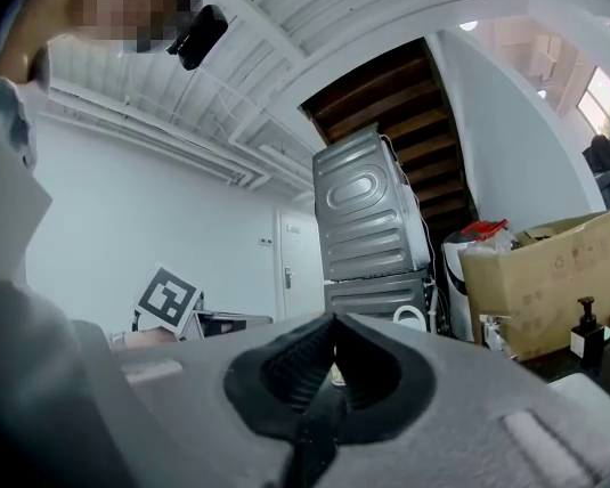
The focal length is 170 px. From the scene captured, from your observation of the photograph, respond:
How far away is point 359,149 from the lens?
858mm

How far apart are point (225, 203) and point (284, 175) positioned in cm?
91.9

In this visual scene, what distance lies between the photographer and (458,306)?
3.200 feet

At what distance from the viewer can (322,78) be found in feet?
3.359

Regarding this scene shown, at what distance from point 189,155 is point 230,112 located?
2.249 feet

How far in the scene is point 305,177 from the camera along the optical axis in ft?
7.935

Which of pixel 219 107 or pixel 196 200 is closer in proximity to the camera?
pixel 219 107

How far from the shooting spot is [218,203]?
6.872ft

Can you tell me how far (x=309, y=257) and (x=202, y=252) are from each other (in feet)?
6.046

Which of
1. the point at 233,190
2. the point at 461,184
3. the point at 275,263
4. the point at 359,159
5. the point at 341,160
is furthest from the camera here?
the point at 275,263

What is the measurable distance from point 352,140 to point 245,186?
76.07 inches

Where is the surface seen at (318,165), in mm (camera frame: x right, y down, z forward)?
(81, -512, 1050)

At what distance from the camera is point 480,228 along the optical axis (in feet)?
1.588

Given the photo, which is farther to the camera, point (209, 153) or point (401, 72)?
point (209, 153)

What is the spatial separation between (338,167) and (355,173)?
0.135 m

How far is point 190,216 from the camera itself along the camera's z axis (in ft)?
5.973

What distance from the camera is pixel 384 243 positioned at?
734mm

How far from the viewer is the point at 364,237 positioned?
2.641ft

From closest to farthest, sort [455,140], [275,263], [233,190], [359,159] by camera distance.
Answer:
[359,159]
[455,140]
[233,190]
[275,263]

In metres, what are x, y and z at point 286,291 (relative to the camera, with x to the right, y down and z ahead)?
(-0.290, 0.734, 2.665)

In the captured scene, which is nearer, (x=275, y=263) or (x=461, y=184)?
(x=461, y=184)

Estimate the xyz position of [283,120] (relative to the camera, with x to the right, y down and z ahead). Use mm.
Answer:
(-253, -1217, 1463)

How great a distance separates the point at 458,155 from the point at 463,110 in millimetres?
471
